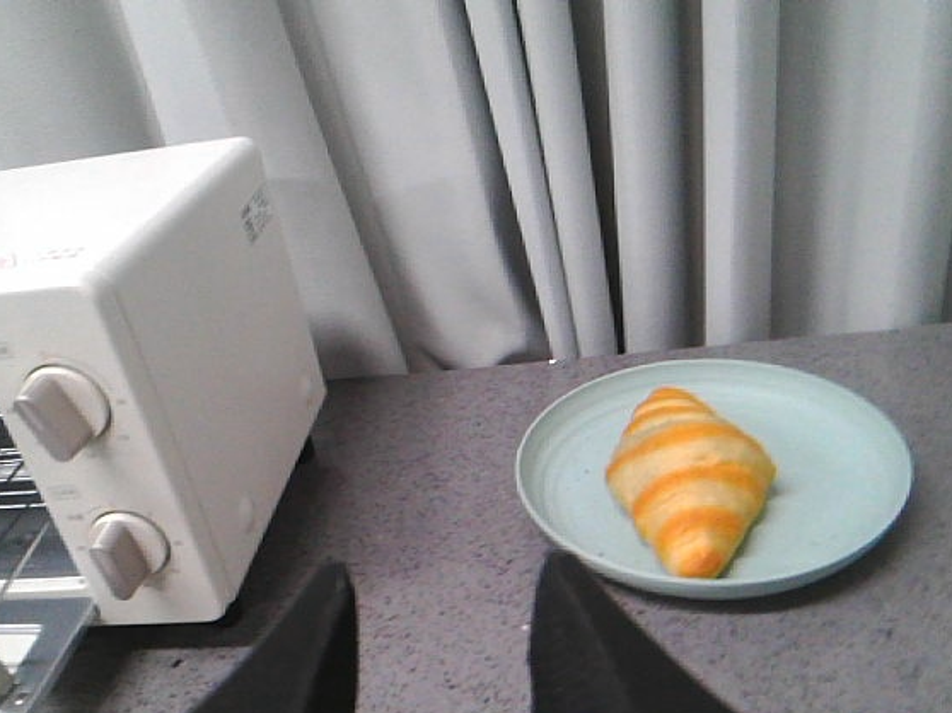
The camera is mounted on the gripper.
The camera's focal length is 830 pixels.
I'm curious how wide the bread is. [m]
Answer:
About 0.079m.
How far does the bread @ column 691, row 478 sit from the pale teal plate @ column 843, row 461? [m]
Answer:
About 0.105m.
